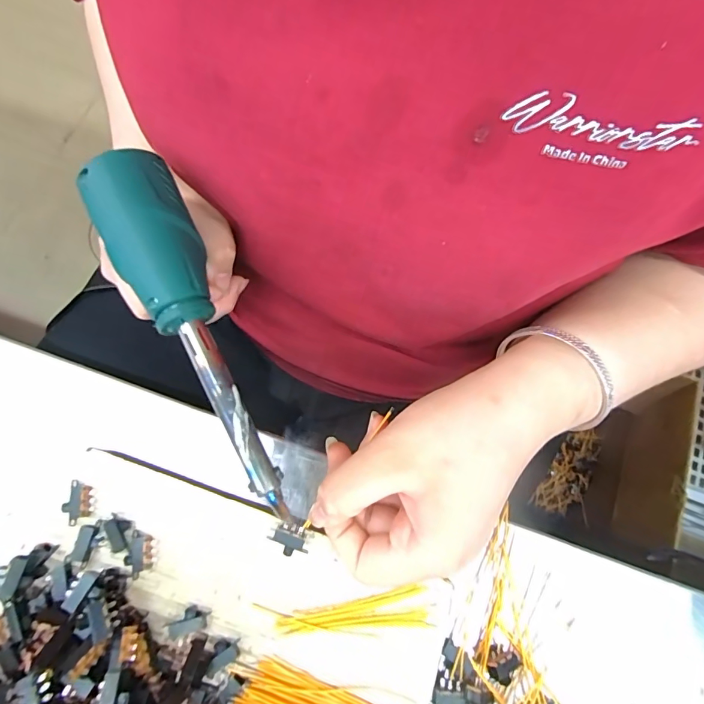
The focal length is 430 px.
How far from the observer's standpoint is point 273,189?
210mm

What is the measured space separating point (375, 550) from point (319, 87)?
0.20 metres

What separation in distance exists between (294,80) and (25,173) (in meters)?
1.34

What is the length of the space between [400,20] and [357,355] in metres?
0.20

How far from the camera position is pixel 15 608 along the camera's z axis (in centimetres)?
19.7

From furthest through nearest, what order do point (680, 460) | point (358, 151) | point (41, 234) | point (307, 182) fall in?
1. point (41, 234)
2. point (680, 460)
3. point (307, 182)
4. point (358, 151)

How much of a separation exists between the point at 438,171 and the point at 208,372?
5.16 inches

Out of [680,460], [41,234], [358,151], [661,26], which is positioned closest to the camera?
[661,26]

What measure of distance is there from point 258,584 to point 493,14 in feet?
0.84

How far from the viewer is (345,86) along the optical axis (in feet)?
0.54

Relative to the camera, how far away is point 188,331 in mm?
197

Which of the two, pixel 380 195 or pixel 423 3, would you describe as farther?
pixel 380 195

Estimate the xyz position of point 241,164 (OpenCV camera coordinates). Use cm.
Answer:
(-5.3, -9.0, 20.6)

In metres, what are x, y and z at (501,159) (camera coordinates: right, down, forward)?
(0.056, -0.072, 0.159)

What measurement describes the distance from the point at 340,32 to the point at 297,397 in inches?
10.92

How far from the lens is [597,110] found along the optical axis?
140mm

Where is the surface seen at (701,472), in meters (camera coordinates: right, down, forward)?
(0.587, 0.202, 0.715)

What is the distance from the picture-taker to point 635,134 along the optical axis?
143 mm

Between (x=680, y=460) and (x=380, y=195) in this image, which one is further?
(x=680, y=460)

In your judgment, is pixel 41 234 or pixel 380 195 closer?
pixel 380 195

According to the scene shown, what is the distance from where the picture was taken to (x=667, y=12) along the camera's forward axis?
121mm

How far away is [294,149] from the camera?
18.9 cm

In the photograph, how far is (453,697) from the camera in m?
0.21
